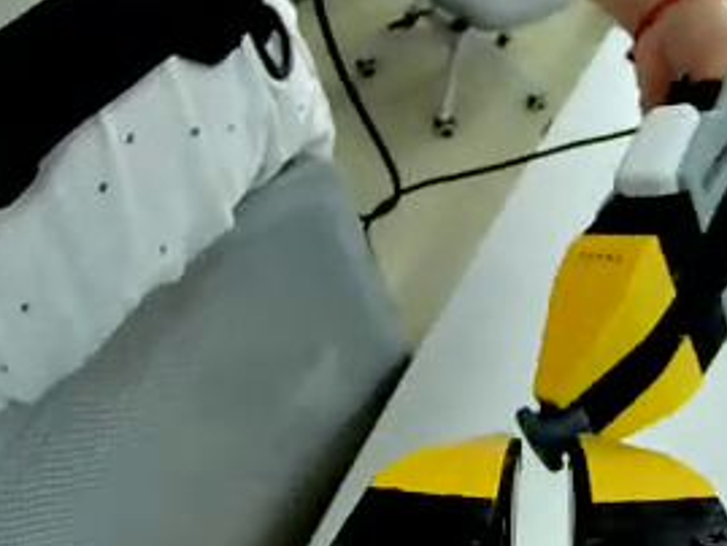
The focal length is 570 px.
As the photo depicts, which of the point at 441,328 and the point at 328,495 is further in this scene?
the point at 441,328

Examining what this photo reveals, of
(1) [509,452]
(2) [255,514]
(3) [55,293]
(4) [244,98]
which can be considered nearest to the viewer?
(1) [509,452]

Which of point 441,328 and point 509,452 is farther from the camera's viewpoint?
point 441,328

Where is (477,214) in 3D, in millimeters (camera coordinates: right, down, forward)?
(286, -145, 1422)

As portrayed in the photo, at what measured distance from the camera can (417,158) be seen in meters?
1.51

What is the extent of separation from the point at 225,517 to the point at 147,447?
7.3cm

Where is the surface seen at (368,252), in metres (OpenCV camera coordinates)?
(0.003, -0.012, 0.335)

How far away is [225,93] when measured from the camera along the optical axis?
0.679ft

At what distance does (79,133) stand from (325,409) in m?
0.23

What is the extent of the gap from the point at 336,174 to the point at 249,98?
8.3 cm

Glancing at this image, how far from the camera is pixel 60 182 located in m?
0.15

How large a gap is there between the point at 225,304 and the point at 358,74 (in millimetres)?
1527

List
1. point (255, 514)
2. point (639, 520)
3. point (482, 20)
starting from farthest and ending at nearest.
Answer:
1. point (482, 20)
2. point (255, 514)
3. point (639, 520)

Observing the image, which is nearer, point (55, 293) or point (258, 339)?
point (55, 293)

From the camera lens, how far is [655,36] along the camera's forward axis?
20.7 cm

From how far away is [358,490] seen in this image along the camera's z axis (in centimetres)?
33.5

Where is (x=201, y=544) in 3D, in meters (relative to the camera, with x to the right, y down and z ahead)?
(-0.099, 0.151, 0.288)

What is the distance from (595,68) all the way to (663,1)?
16.38 inches

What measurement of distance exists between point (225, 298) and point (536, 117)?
1556mm

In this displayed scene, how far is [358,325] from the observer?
13.69 inches

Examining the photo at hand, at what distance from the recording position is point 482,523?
0.263 feet

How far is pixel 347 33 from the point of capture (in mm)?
1782

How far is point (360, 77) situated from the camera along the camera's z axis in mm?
1663
